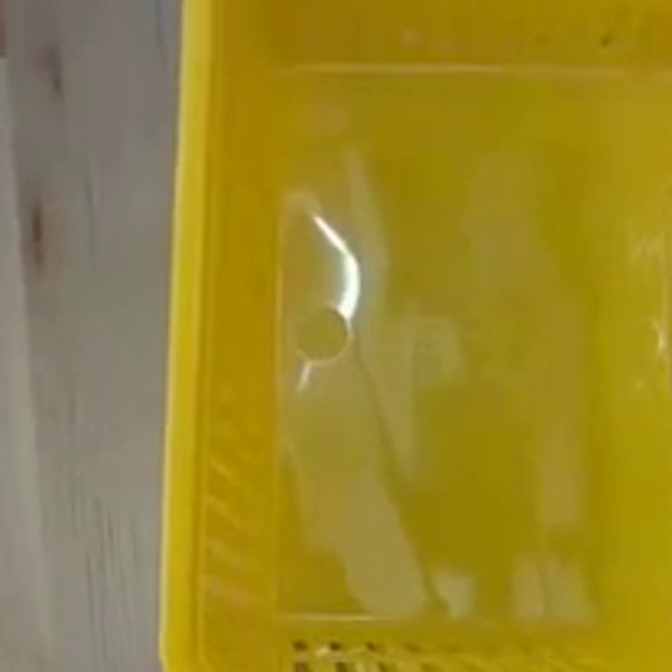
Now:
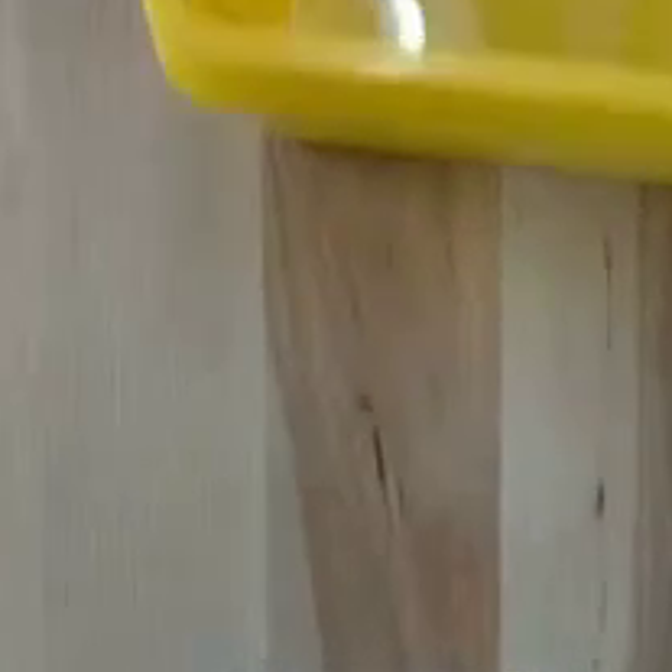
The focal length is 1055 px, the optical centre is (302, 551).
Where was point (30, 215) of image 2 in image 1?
out of view
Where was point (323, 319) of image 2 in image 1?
out of view
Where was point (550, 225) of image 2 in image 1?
out of view
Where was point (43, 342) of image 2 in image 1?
out of view
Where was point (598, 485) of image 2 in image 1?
out of view
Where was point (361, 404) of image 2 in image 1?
out of view
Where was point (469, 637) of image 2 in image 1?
out of view
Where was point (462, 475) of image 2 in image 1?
out of view
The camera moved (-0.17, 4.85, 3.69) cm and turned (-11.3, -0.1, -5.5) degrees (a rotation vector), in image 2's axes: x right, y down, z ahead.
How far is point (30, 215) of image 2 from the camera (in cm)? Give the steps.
Match in image 1: out of view, so can't triangulate
Estimated depth ≈ 19.0 cm
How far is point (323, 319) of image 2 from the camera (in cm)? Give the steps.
Match in image 1: out of view, so can't triangulate
Estimated depth ≈ 19.3 cm
